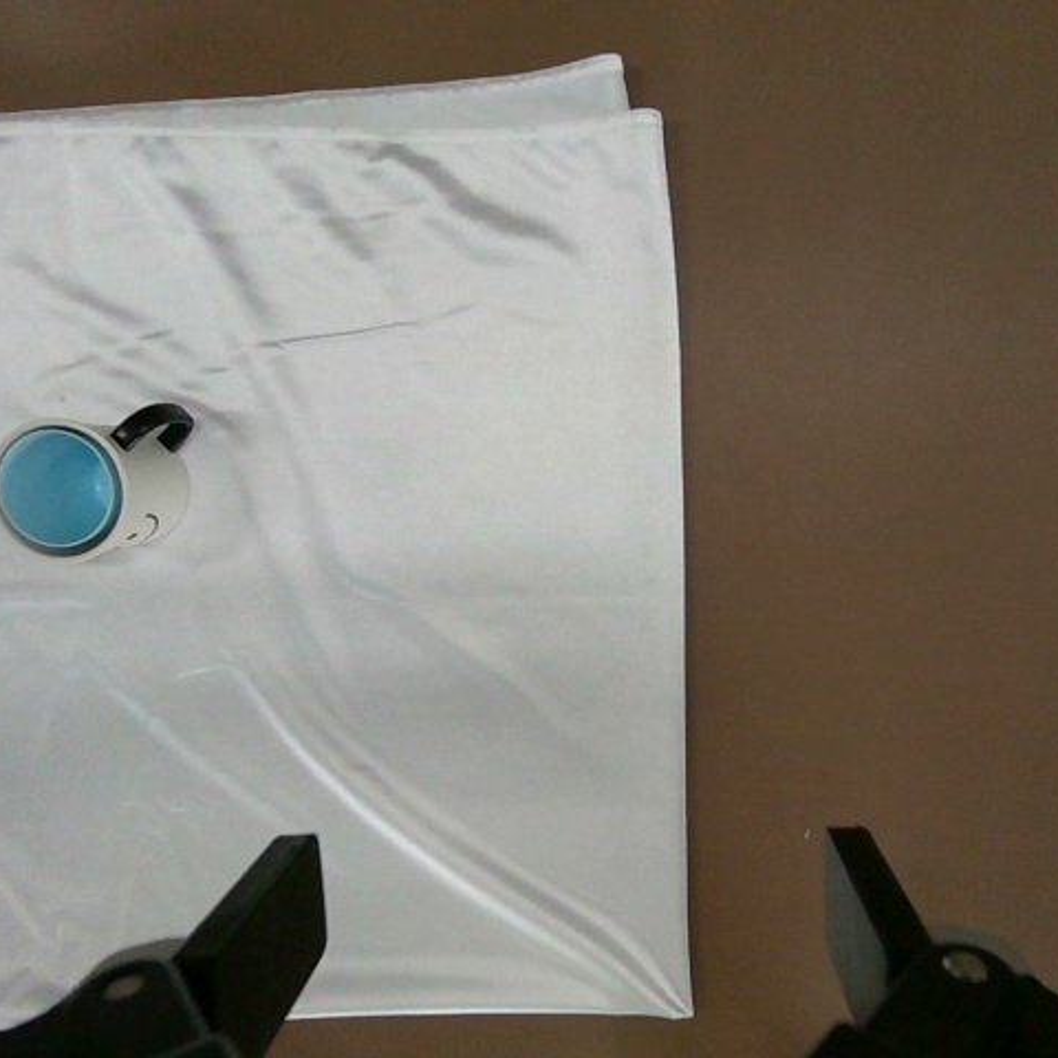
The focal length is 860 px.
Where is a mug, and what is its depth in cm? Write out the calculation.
Position in the image: (82, 490)
Endpoints: (87, 425), (105, 551)
Span in pixels = √((105 − 87)² + (551 − 425)²) = 127 px
Real span ≈ 8.3 cm
Depth = focal length × real span / span in pixels = 860 × 8.3 / 127 = 56.2 cm
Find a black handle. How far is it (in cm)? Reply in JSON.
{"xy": [159, 417], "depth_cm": 59.3}
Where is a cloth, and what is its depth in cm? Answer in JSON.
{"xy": [395, 644], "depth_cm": 64.6}
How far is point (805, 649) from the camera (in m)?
0.64
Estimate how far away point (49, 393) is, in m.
0.63
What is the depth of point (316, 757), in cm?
65.9
